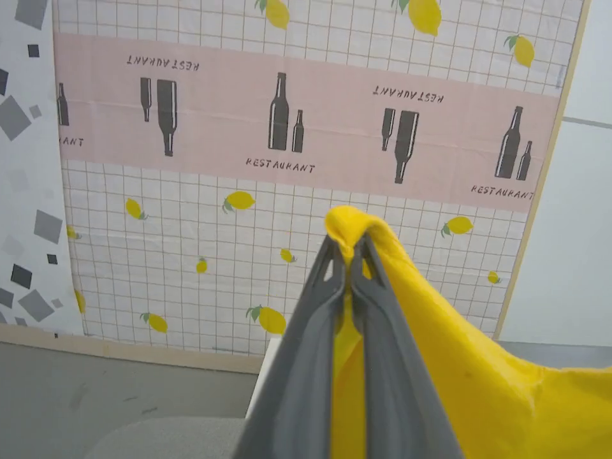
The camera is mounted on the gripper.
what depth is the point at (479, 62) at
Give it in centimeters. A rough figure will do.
67 cm

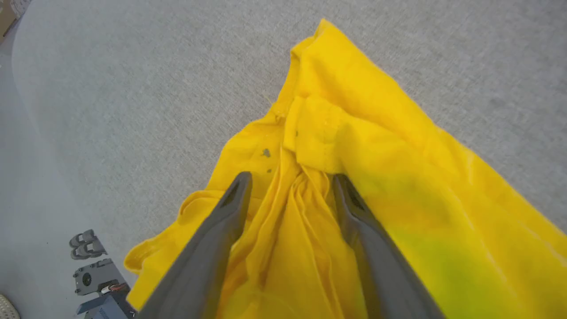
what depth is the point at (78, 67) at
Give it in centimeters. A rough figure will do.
16 cm

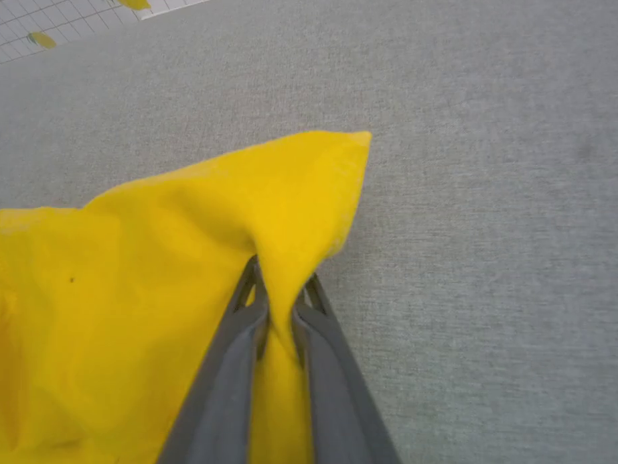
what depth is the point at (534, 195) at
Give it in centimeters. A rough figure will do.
15 cm

